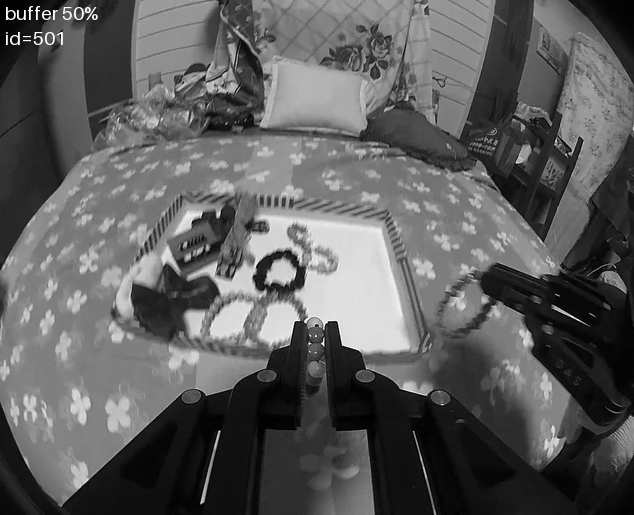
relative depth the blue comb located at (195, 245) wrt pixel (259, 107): -48 cm
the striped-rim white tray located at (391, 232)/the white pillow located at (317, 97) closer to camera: the striped-rim white tray
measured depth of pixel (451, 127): 106 cm
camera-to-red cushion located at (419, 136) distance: 69 cm
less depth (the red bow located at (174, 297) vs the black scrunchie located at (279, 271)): the red bow
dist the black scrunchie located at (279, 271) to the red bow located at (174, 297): 13 cm
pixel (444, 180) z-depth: 59 cm
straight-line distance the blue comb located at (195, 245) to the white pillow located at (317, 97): 80 cm
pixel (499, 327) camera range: 28 cm
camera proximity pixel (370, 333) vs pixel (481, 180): pixel (370, 333)
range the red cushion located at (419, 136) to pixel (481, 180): 26 cm
